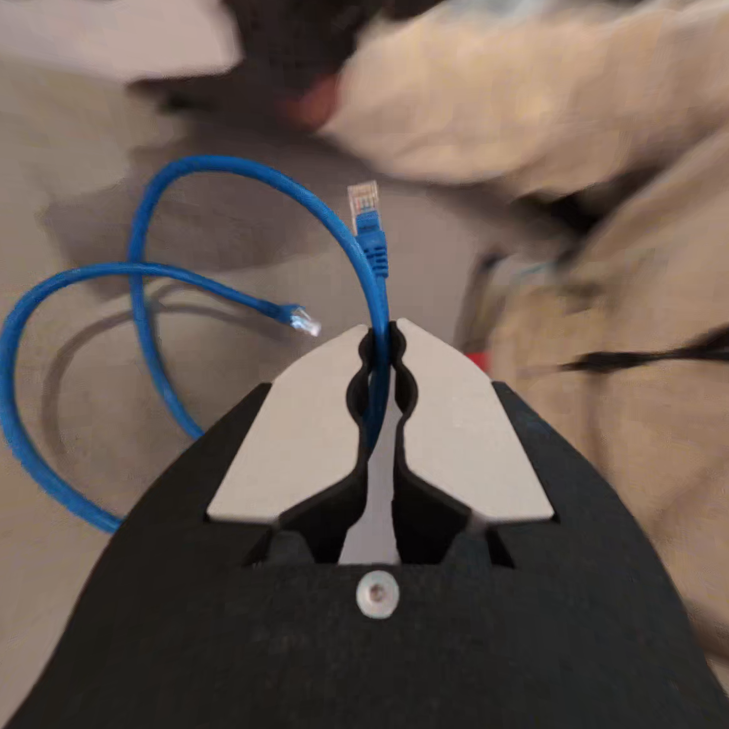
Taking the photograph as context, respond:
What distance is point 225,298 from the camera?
8.75 inches

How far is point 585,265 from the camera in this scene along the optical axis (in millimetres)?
348

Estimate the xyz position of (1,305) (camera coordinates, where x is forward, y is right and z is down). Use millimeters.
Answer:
(183, -180, -30)

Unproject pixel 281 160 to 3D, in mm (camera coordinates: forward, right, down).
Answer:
(251, -59, -149)

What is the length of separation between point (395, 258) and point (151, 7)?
18.7 centimetres

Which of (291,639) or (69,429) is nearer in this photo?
(291,639)

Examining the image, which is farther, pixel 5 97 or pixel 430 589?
pixel 5 97

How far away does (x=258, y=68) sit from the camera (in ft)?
0.478

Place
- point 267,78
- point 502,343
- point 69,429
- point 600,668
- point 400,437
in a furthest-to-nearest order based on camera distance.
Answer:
point 502,343, point 69,429, point 267,78, point 400,437, point 600,668

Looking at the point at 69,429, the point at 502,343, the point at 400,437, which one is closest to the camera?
the point at 400,437

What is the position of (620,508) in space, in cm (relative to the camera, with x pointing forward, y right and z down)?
(6.2, 4.7, 2.6)

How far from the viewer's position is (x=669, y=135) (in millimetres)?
261

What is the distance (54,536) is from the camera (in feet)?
0.578

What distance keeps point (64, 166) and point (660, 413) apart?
40.8 centimetres

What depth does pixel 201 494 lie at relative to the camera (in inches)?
2.74

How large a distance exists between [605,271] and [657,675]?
1.243ft

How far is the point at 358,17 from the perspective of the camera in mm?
149

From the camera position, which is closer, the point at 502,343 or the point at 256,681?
the point at 256,681

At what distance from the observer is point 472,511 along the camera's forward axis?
0.063 metres

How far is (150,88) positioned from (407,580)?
18.9 cm

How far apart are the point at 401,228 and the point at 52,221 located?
0.721ft

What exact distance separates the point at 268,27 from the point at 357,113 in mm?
96

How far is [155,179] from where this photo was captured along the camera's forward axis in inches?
6.19
